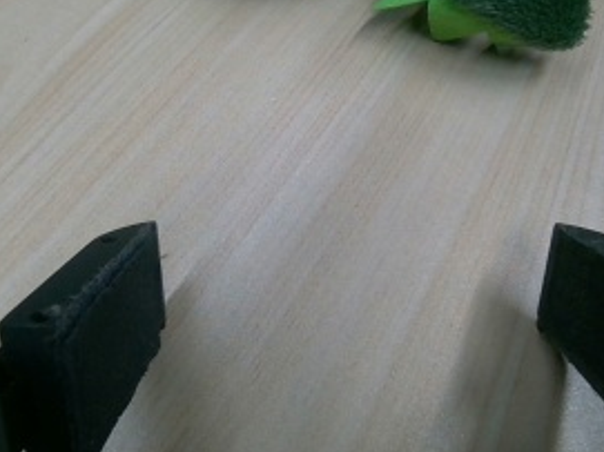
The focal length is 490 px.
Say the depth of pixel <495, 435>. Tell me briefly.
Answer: 94 mm from the camera.
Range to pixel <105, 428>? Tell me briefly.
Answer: Close to 68 mm.
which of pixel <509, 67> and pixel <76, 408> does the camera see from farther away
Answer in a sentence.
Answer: Pixel <509, 67> is the more distant one.
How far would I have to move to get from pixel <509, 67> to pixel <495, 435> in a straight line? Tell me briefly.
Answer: Somewhere around 100 mm.
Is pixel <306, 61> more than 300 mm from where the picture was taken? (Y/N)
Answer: N
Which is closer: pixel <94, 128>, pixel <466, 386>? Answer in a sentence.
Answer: The closer one is pixel <466, 386>.
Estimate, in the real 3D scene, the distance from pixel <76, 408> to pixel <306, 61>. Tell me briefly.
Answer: Around 109 mm, point to point.
